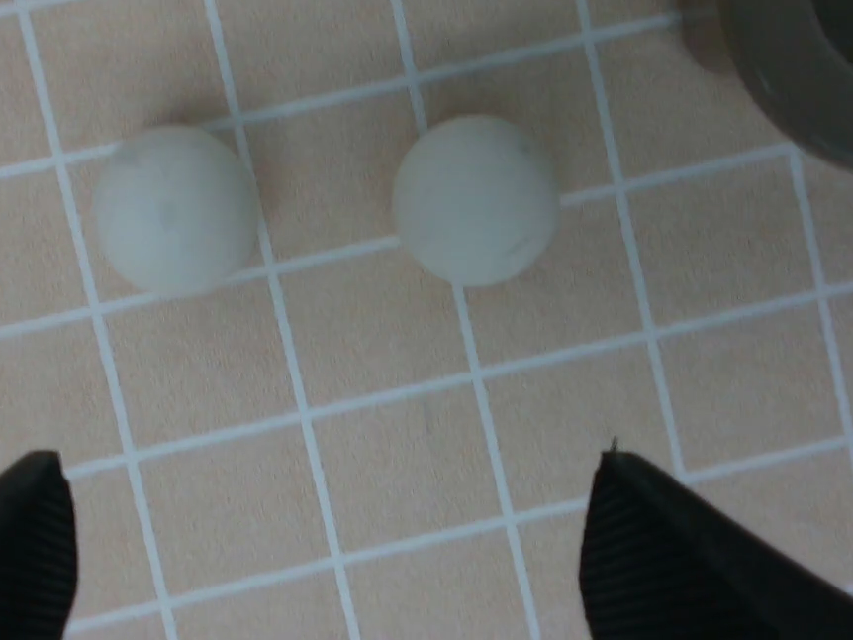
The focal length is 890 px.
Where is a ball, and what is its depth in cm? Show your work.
Position in the image: (473, 190)
Endpoints: (416, 142), (534, 260)
Size in the image = √((534 - 416)² + (260 - 142)²) = 167 px
True size ≈ 3.7 cm
Distance = focal length · true size / size in the image = 890 · 3.7 / 167 = 19.7 cm
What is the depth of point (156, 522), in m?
0.231
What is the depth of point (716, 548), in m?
0.089
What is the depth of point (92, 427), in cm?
22.9
